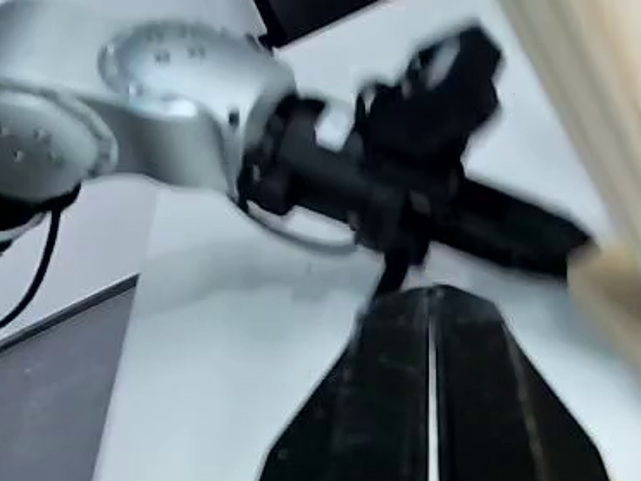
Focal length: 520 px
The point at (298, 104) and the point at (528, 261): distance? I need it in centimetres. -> 12.4 centimetres.
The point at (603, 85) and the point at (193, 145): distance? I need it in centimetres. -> 17.0 centimetres.
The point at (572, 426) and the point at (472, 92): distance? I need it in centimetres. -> 16.6 centimetres.
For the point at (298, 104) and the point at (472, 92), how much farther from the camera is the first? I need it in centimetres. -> 4.7 centimetres.
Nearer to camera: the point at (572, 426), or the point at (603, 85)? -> The point at (572, 426).
